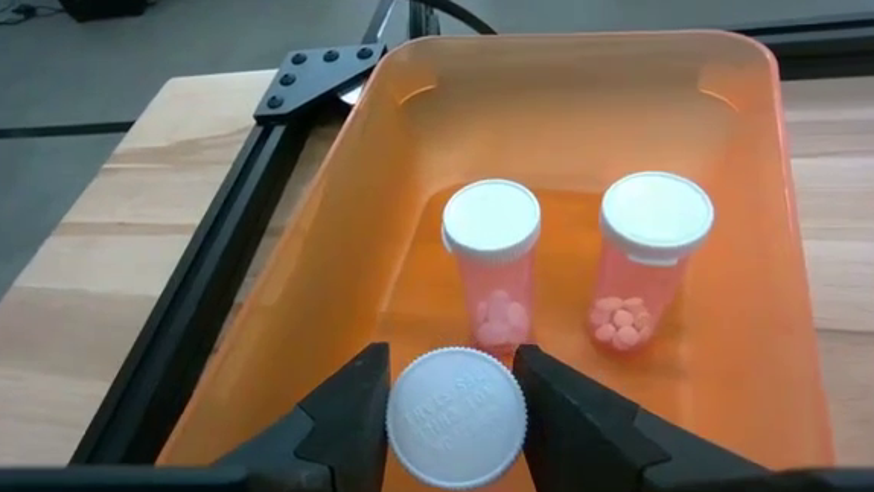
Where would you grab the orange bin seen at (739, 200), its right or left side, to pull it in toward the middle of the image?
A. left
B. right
A.

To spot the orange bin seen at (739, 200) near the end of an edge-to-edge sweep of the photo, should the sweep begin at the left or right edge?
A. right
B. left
B.

